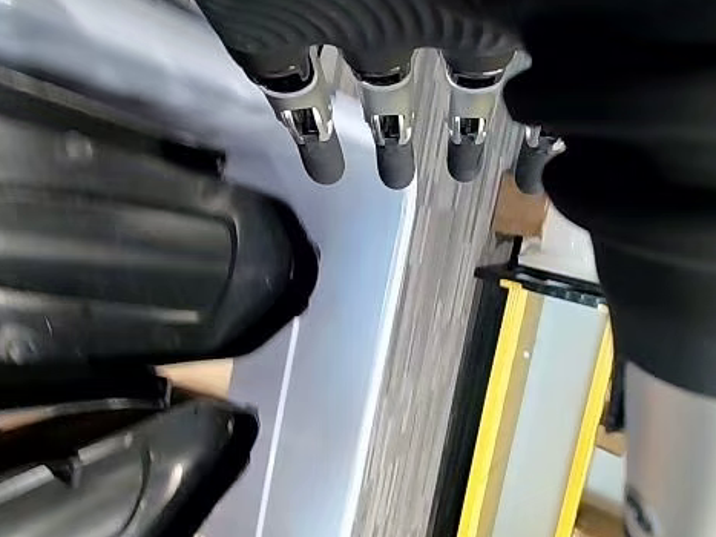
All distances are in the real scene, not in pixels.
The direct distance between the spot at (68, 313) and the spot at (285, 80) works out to 0.161 meters.
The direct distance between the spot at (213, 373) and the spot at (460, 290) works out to 0.996 meters.
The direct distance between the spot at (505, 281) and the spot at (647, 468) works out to 1.251 meters.
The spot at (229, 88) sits 0.194 meters from the camera.
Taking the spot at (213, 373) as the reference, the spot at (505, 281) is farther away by 0.956 meters.
